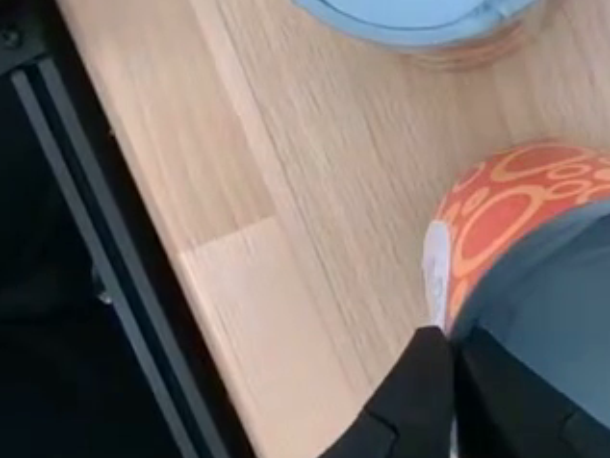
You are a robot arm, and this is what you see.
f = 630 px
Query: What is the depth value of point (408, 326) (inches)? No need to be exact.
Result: 7 inches.
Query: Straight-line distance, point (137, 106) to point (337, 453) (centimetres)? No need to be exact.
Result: ~21 centimetres
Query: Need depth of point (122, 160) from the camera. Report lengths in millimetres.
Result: Around 254 millimetres.
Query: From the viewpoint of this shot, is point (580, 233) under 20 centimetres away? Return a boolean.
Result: True
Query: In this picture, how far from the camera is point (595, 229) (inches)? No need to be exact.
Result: 4 inches.
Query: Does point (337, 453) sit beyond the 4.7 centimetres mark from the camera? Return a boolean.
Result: True
